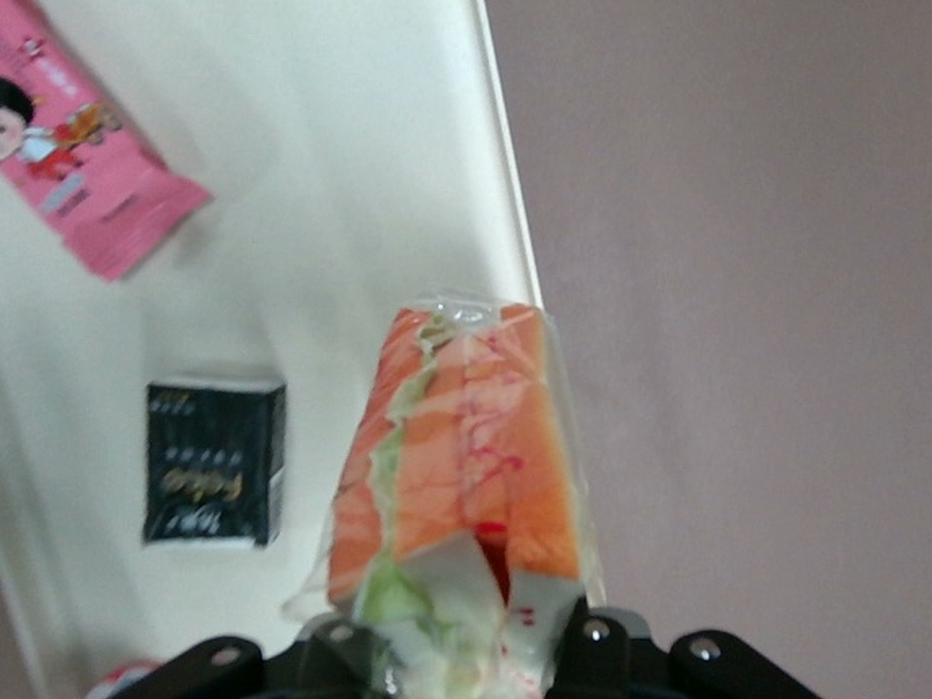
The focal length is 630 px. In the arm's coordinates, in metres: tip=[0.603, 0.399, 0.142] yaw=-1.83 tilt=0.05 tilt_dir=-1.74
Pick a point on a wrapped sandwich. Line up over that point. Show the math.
Wrapped sandwich: at (458, 489)
Spot straight below the gripper: (489, 574)
Gap right in the picture ~ -0.004 m
Gap up in the picture ~ 0.034 m
Picture right, in the arm's axes = (cos(yaw), sin(yaw)) = (cos(-1.83), sin(-1.83)) = (-0.256, -0.967)
Picture up, in the arm's axes = (-sin(yaw), cos(yaw)) = (0.967, -0.256)
Move = gap right * picture right + gap up * picture up = -0.004 * (-0.256, -0.967) + 0.034 * (0.967, -0.256) = (0.034, -0.005) m
New position = tip + move = (0.603, 0.399) + (0.034, -0.005) = (0.637, 0.394) m
Distance to move = sqrt(0.034**2 + (-0.005)**2) = 0.034 m
Lined up already (within 0.02 m)? 0.034 >= 0.02, so no
